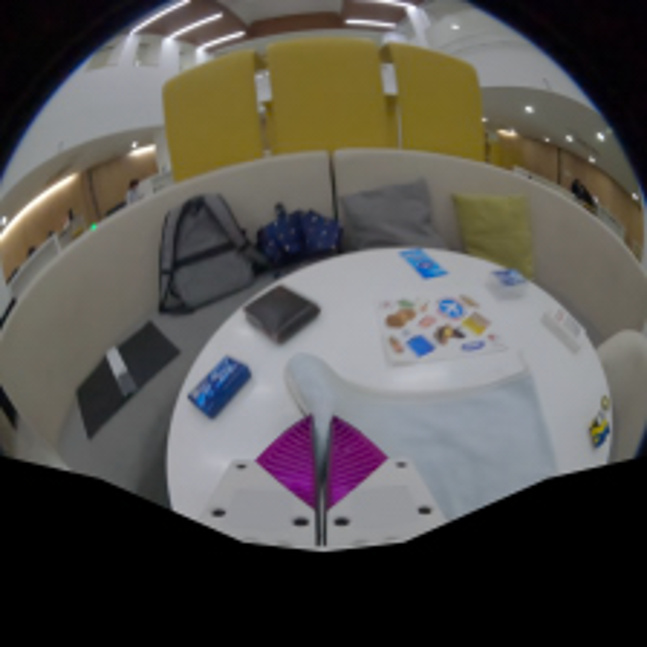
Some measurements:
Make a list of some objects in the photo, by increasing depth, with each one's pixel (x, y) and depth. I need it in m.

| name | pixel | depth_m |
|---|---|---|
| blue tissue pack | [229, 374] | 0.338 |
| sticker sheet | [440, 324] | 0.400 |
| black wallet | [278, 313] | 0.425 |
| blue card | [417, 258] | 0.566 |
| yellow pillow | [495, 229] | 0.883 |
| gray backpack | [206, 255] | 0.914 |
| gray pillow | [397, 215] | 0.973 |

